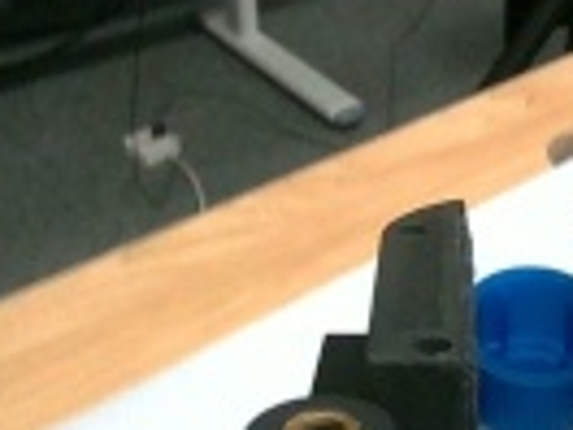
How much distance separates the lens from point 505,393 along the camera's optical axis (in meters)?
0.08

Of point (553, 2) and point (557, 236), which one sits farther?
point (553, 2)

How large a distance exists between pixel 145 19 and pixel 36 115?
41.6 cm

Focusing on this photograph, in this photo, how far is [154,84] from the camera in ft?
6.03

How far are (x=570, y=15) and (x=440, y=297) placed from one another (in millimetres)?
1600

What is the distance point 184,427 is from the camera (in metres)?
0.33

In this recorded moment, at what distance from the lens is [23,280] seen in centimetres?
139.2

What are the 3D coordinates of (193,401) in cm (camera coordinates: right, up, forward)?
(-3.1, -6.5, 33.7)

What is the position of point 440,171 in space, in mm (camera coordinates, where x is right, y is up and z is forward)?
(80, 22, 479)

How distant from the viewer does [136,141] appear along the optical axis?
1644 millimetres

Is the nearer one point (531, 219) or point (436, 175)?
point (531, 219)

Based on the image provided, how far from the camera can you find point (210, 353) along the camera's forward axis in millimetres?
355

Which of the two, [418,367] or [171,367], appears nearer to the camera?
[418,367]

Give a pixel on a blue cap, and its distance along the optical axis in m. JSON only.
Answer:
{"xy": [536, 362], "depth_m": 0.087}

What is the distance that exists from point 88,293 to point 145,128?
1.32 meters

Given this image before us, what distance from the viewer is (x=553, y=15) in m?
1.54

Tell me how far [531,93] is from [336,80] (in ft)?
4.25

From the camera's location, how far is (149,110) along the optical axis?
175.9cm
